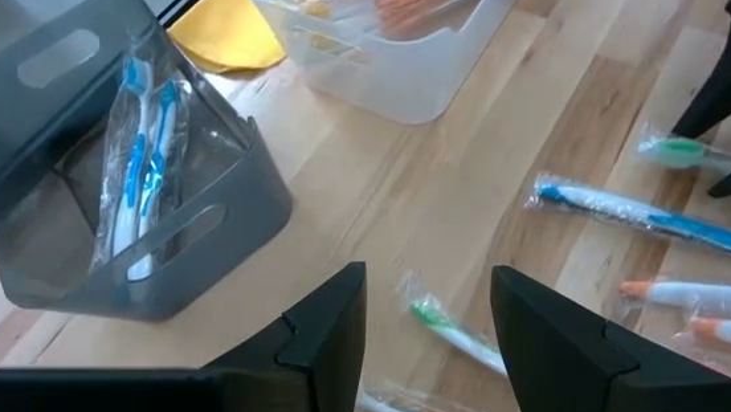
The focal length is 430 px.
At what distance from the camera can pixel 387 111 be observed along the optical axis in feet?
0.990

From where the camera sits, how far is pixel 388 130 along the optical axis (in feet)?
0.984

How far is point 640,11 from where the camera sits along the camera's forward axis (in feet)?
1.007

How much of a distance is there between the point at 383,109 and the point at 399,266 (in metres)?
0.114

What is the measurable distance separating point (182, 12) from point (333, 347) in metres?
0.394

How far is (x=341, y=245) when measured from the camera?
0.266 metres

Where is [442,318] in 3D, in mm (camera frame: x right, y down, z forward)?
(43, 62, 232)

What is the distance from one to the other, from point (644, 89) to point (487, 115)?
105 mm

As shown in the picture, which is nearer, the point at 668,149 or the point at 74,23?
the point at 668,149

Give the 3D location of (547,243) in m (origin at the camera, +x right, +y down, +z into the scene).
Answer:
(0.106, 0.022, 0.242)

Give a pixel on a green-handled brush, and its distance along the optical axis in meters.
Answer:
(458, 335), 0.226 meters

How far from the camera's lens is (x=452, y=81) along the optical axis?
27.6cm

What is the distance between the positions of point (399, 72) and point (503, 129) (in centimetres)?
8.5

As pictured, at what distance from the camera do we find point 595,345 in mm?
63

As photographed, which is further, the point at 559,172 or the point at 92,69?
the point at 92,69

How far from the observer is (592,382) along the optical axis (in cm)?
5.9

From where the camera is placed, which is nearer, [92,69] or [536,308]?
[536,308]

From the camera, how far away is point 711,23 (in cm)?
29.0
